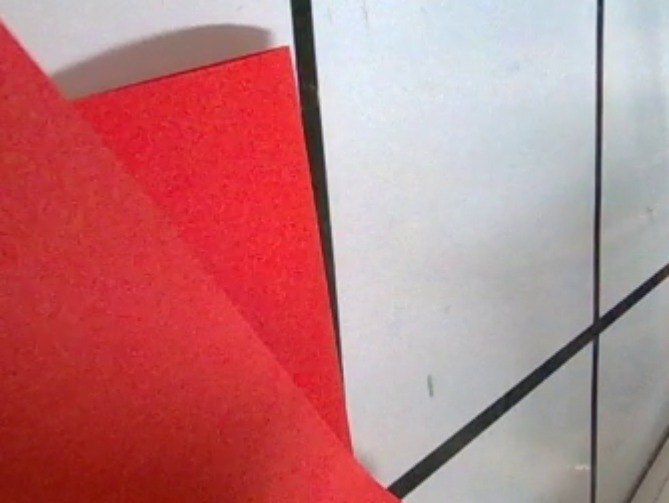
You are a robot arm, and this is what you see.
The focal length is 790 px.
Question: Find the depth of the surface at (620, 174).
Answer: roughly 19.5 cm

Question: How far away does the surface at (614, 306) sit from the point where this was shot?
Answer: roughly 19.9 cm

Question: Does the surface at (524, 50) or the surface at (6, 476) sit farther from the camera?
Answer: the surface at (524, 50)

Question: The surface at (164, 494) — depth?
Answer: roughly 7.6 cm

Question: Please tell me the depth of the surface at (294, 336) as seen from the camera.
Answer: roughly 9.8 cm

